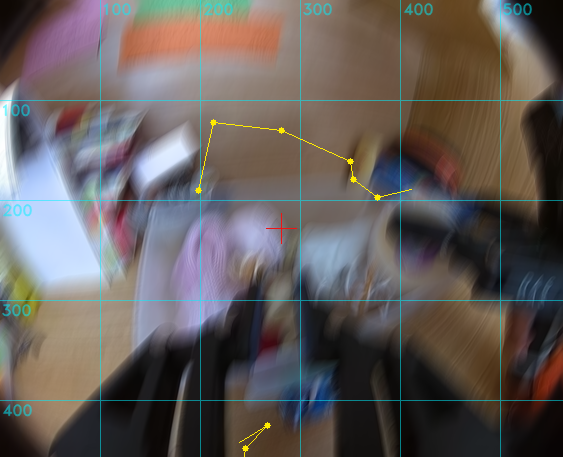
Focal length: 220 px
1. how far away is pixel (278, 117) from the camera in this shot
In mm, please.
Maybe 287mm.
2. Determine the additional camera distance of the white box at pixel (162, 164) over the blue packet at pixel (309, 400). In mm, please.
Something like 74mm.
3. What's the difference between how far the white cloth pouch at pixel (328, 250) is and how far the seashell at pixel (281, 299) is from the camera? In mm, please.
That's about 58mm.
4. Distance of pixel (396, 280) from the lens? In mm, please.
Roughly 127mm.
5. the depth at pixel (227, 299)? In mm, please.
121mm, roughly.
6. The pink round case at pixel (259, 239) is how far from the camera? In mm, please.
175mm from the camera.
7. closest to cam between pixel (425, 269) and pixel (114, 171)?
Should be pixel (425, 269).
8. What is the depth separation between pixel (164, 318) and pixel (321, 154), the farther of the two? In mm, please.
Pixel (321, 154) is 233mm farther back.
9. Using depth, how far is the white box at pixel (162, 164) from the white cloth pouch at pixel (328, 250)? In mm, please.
Roughly 183mm in a straight line.
